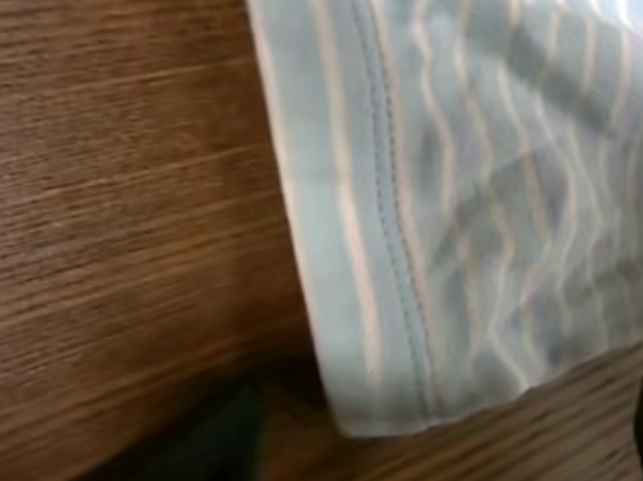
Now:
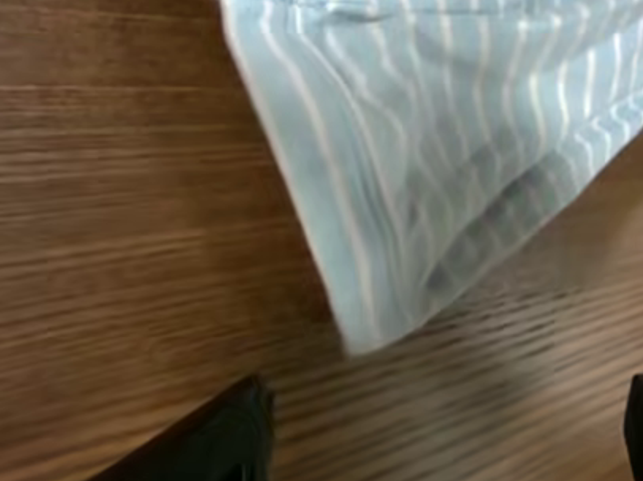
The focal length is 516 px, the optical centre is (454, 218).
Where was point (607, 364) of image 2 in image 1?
out of view
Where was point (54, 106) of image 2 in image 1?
[86, 208]
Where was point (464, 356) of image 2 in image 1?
[620, 397]
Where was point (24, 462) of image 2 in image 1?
out of view
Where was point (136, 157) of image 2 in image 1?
[194, 247]
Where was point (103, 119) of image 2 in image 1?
[146, 210]
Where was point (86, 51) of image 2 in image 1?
[108, 132]
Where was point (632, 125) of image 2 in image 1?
moved
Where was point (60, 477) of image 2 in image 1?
out of view
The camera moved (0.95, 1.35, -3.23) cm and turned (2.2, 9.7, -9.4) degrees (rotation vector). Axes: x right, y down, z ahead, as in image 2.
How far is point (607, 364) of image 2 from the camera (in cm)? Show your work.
In image 1: out of view, so can't triangulate
Depth by eye ≈ 23.7 cm
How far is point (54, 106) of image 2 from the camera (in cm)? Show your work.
In image 1: (86, 208)
Lens distortion: small
With the camera's turn undone = (86, 208) rotated by (-2.2, -9.7, 9.4) degrees = (-58, 151)
Disparity in x = -58 - 54 = -112 px
Pixels from centre = -58 - 454 = -512 px
Depth = (focal length × move right - pixels from centre × move ahead) / disparity = (516 × 0.95 - (-512) × (-3.23)) / (-112) = (490.2 - 1653.76) / (-112) = -1163.56 / (-112) = 10.4 cm
